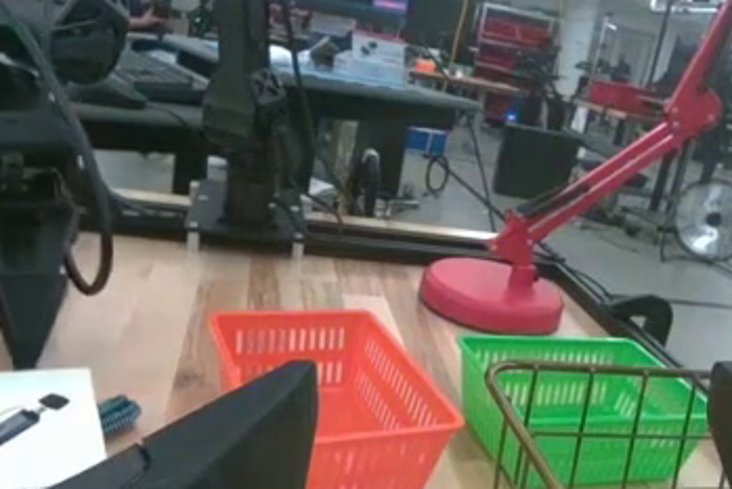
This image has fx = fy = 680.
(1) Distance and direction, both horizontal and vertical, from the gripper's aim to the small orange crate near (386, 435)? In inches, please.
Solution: left 1.8 in, down 5.8 in
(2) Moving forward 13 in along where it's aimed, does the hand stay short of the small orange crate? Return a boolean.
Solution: false
